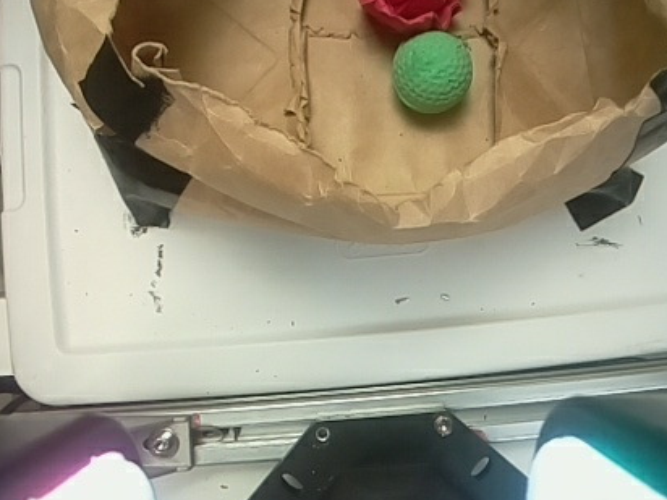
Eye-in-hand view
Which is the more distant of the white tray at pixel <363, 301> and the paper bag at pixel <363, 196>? the white tray
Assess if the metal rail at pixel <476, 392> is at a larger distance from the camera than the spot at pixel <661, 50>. yep
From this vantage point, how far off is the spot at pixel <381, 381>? about 277 mm
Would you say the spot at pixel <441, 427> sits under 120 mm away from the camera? nope
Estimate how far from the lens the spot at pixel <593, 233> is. about 284 mm
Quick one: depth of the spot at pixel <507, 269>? about 282 mm
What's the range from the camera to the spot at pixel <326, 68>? about 287 mm
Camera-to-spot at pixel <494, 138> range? about 282 mm
